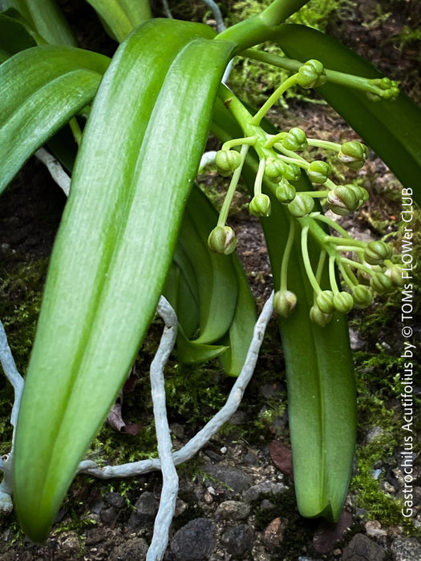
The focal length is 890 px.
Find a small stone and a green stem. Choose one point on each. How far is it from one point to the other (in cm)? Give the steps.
Small stone: at (264, 491), depth ≈ 28.2 cm
Green stem: at (232, 188), depth ≈ 24.1 cm
Offset in the image plane ≈ 9.2 cm
Depth offset = 28.2 − 24.1 = 4.1 cm
Straight-line distance = √(offset in the image plane² + depth offset²) = √(9.2² + 4.1²) = 10.1 cm
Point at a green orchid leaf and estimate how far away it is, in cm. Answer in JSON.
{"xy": [114, 252], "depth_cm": 21.0}
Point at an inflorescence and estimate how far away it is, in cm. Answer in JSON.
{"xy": [302, 209], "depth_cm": 24.3}
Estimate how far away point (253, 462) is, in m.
0.29
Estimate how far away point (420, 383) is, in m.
0.31
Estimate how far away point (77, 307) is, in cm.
20.3
